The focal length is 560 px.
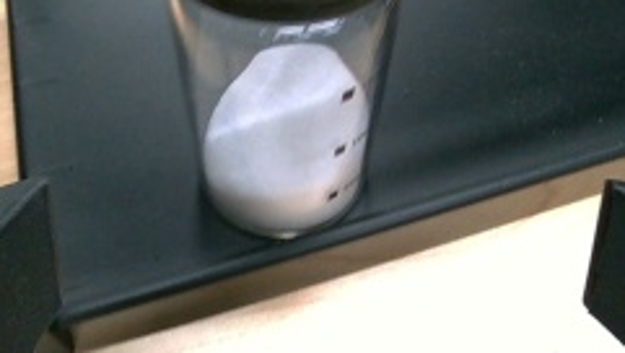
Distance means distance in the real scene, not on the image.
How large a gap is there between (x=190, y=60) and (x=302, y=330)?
0.304 ft

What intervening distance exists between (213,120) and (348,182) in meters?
0.048

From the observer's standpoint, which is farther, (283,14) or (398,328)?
(398,328)

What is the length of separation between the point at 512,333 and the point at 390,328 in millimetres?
38

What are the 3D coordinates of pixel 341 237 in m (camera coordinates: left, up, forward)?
(-0.009, -0.019, 0.182)

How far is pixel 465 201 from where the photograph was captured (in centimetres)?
19.2

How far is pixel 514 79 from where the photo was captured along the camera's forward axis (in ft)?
0.758

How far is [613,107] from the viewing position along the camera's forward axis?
223mm

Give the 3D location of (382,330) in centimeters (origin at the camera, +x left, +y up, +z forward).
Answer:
(-2.2, -4.9, 18.1)

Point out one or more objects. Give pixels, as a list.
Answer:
- glass jar (283, 48)

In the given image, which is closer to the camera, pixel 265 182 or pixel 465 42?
pixel 265 182

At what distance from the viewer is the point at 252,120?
0.459ft

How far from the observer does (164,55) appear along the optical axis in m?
0.230

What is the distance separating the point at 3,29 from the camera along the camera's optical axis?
0.825 ft

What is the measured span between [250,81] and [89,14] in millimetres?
152

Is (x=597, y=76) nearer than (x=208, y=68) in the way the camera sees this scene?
No

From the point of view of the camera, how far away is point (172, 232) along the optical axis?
18.3cm

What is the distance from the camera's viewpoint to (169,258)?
0.580 feet
